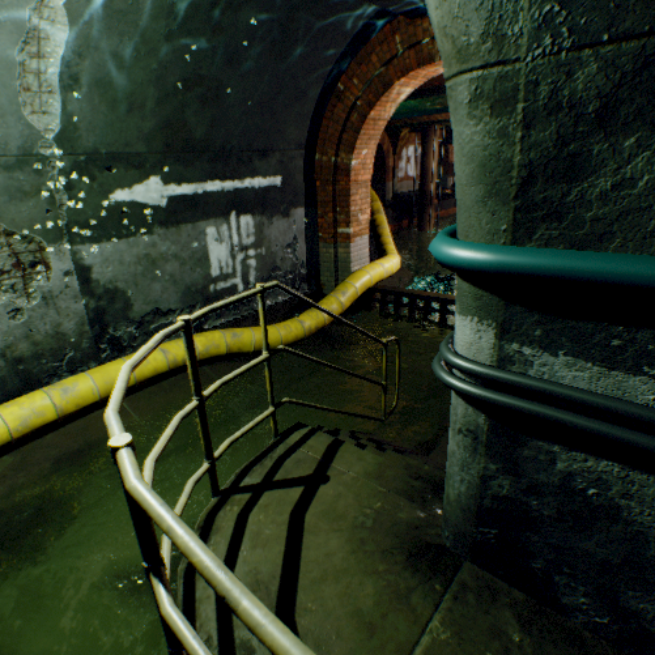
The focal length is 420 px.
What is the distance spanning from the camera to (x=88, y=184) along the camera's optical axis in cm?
469

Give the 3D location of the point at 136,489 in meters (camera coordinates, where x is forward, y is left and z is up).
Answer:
(1.04, 0.50, -0.42)

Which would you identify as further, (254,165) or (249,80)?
(254,165)

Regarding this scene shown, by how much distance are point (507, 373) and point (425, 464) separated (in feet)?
6.51

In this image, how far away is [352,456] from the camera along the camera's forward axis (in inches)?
120

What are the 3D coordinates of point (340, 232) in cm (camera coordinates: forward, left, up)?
(802, -22, 179)

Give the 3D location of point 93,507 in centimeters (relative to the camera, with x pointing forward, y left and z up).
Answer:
(385, 227, -175)

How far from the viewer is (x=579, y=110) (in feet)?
4.31

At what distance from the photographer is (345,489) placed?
8.99 feet

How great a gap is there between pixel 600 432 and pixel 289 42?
589 cm

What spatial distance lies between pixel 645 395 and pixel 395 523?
59.9 inches

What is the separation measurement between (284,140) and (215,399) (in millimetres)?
4276

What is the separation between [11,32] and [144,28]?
3.97ft

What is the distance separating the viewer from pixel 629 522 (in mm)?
1641

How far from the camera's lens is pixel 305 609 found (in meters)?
1.98

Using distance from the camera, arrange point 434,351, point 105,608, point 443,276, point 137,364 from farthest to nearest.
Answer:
1. point 443,276
2. point 434,351
3. point 105,608
4. point 137,364

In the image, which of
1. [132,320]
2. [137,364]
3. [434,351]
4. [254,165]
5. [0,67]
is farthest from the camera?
[434,351]

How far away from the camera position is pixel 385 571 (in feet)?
7.12

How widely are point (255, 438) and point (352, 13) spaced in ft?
18.2

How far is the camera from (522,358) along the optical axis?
171cm

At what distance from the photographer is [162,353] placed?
544 cm

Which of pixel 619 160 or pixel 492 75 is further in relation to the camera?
pixel 492 75

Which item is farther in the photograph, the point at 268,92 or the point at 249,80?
the point at 268,92
